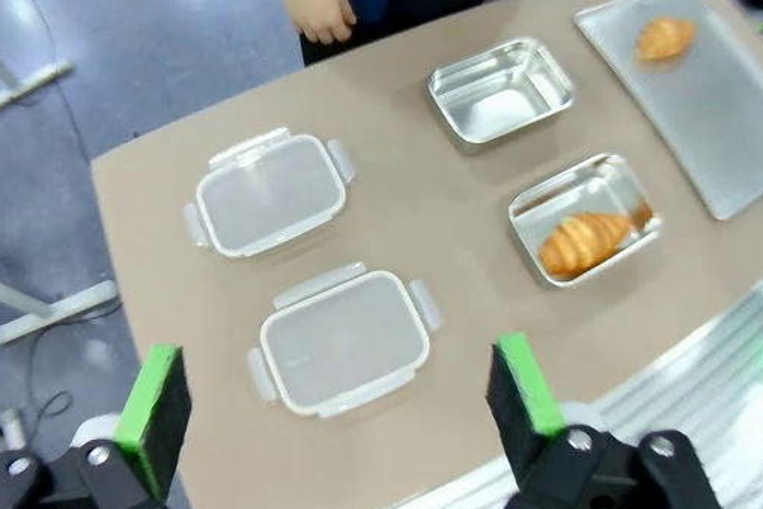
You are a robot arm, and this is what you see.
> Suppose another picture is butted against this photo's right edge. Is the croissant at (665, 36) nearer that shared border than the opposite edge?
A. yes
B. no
A
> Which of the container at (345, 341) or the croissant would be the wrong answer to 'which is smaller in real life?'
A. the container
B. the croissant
A
